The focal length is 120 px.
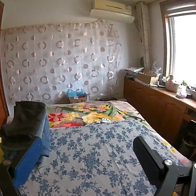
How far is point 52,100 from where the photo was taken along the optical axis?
2047mm

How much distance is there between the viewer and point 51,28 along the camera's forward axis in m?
1.678

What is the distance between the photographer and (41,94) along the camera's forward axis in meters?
1.954

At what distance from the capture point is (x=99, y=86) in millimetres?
2253

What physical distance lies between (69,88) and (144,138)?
179.7 centimetres

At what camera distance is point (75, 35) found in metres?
1.849

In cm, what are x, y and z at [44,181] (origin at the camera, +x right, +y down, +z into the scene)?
(-16.0, 25.5, 26.9)

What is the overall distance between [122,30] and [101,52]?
0.657 meters

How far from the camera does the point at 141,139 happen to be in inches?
3.88

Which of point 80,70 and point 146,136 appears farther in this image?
point 80,70

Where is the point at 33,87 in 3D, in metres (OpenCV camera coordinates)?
(-1.145, -0.208, 1.872)

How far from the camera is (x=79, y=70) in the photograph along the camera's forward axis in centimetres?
206.9

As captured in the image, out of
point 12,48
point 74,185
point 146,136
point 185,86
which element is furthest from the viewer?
point 12,48

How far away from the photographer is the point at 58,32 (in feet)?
5.691

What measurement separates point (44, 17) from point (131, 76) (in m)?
1.972

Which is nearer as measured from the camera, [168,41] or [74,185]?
[74,185]

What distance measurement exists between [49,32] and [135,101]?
1949 mm
